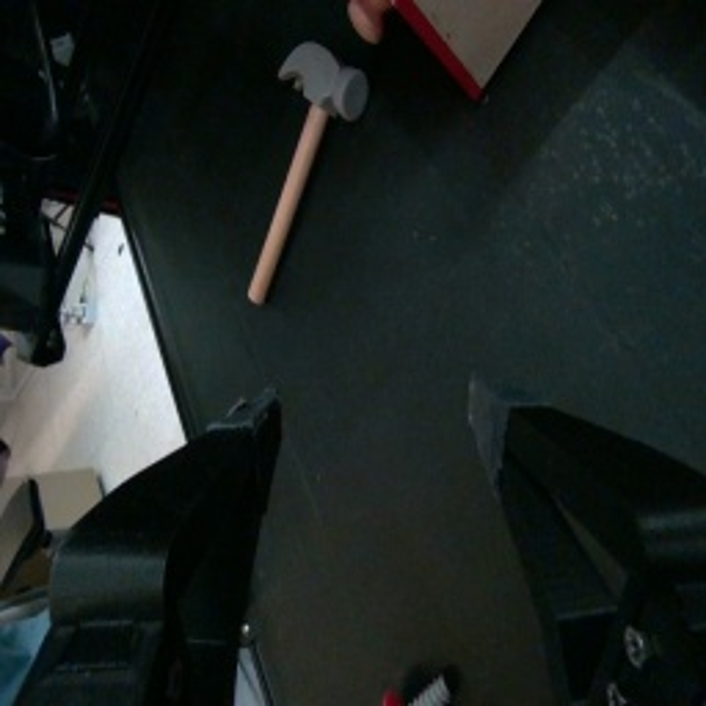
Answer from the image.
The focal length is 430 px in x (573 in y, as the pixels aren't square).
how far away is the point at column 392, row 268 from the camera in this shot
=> About 28.7 cm.
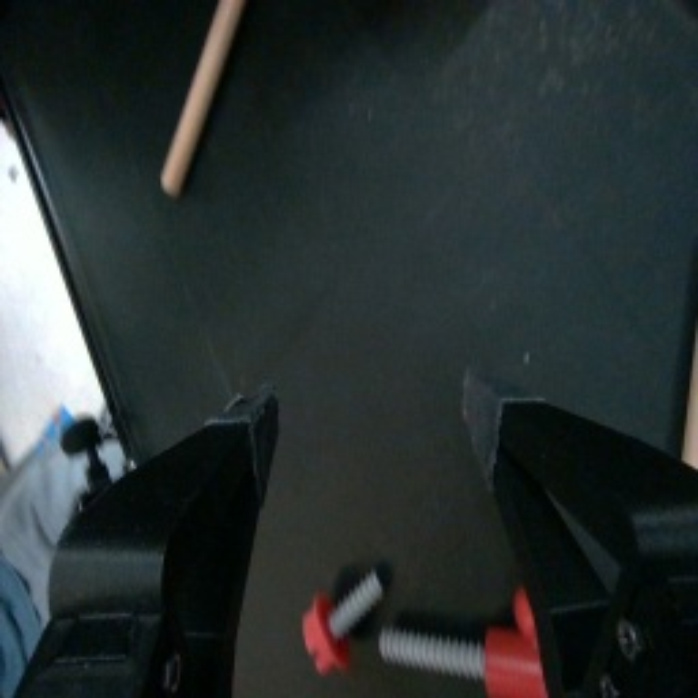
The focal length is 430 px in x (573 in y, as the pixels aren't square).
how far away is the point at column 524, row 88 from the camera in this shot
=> About 20.5 cm.
